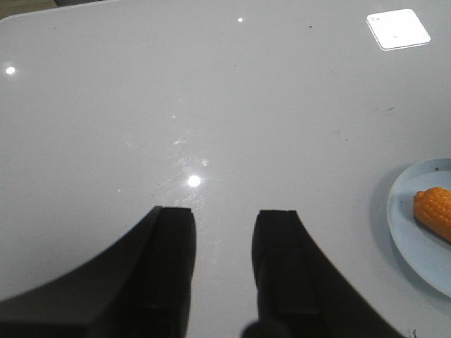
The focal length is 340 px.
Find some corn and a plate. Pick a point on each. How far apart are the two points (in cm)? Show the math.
Corn: pixel (433, 202), depth ≈ 40.2 cm
Plate: pixel (426, 253), depth ≈ 41.0 cm
Difference in the image plane ≈ 6.1 cm
Depth difference = 41.0 - 40.2 = 0.8 cm
Distance = sqrt(difference in the image plane^2 + depth difference^2) = sqrt(6.1^2 + 0.8^2) = 6.2 cm
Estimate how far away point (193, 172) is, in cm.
49.4
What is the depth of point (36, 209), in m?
0.480
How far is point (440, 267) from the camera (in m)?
0.401
